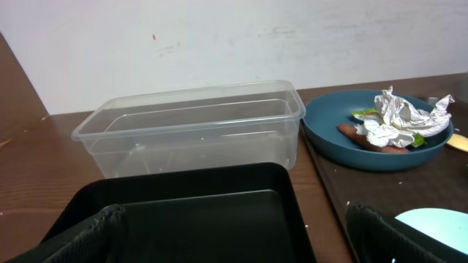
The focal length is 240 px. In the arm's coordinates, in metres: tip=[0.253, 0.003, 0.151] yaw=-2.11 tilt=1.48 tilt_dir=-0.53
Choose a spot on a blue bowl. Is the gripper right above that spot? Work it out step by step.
Blue bowl: at (329, 109)
Where the gripper would land: below the image
Gap right in the image ≈ 0.165 m
Gap up in the image ≈ 0.341 m
Image right, in the arm's axes = (cos(yaw), sin(yaw)) = (cos(-2.11), sin(-2.11)) = (-0.513, -0.858)
Image up, in the arm's axes = (-sin(yaw), cos(yaw)) = (0.858, -0.513)
Move = gap right × image right + gap up × image up = 0.165 × (-0.513, -0.858) + 0.341 × (0.858, -0.513) = (0.208, -0.317) m
Target = tip + move = (0.253, 0.003) + (0.208, -0.317) = (0.461, -0.314) m
Distance to move = √(0.208² + (-0.317)²) = 0.379 m
Lined up (within 0.02 m)? 0.379 ≥ 0.02, so no
